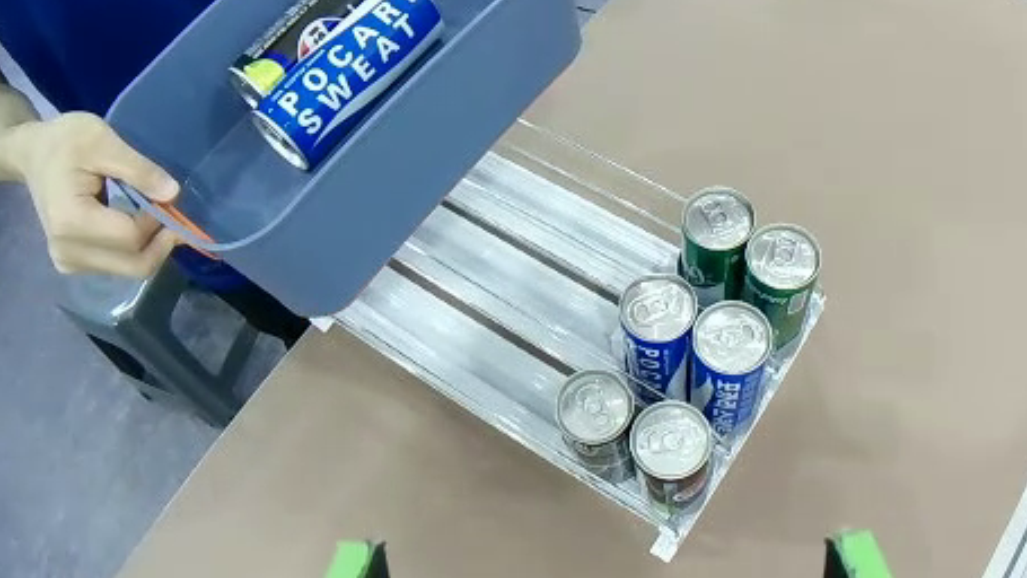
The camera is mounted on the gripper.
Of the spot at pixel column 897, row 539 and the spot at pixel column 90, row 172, the spot at pixel column 90, row 172 is higher.
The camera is 61.8 centimeters above the tabletop.
